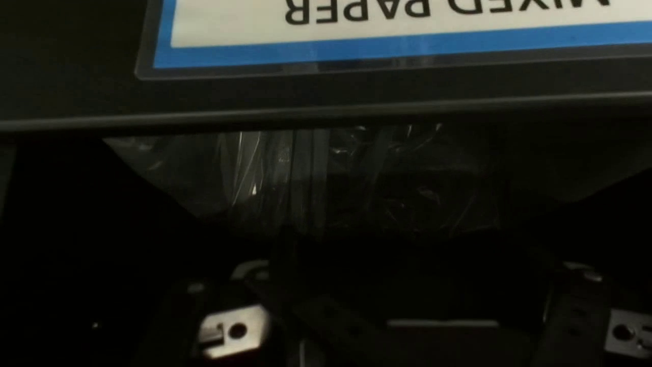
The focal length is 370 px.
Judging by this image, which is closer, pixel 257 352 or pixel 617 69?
pixel 257 352

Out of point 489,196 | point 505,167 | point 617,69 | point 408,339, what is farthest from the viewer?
point 489,196

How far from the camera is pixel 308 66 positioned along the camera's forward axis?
0.553ft

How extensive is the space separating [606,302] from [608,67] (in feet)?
0.361

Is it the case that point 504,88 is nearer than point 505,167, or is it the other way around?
point 504,88

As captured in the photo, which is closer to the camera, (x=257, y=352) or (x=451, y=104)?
(x=257, y=352)

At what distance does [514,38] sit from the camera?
166 mm

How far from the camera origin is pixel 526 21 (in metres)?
0.168

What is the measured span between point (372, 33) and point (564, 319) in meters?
0.135

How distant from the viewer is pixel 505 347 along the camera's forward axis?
8.8cm

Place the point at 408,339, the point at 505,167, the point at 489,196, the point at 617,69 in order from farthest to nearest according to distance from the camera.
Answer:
the point at 489,196, the point at 505,167, the point at 617,69, the point at 408,339

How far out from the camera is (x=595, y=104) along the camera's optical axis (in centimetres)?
15.9

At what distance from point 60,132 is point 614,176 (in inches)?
15.41

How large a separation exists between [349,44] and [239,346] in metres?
0.132

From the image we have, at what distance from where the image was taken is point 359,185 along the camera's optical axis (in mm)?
540

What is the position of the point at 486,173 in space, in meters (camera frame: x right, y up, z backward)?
(0.219, 0.017, -0.517)

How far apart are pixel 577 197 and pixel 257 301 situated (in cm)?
37.1

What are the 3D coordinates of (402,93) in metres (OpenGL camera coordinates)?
(0.032, 0.040, -0.163)

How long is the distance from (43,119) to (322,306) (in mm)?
160

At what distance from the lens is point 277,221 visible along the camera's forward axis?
52.7 centimetres

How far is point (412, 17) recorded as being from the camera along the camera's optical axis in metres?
0.172

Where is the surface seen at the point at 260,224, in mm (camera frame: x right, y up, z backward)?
(-91, -53, -508)

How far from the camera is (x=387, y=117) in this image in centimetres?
16.6
